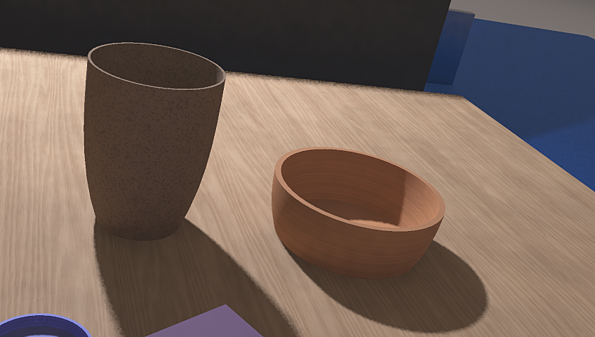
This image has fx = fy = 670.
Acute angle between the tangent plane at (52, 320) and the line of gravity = 4 deg
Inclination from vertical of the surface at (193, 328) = 90 deg
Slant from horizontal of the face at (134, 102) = 90 deg
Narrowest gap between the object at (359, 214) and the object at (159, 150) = 54 mm
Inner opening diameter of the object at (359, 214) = 127 mm
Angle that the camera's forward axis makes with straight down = 66 deg
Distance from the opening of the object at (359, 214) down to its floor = 45 mm
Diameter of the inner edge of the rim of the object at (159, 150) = 88 mm
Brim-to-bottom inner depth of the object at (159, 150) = 115 mm
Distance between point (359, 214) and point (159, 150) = 211 mm
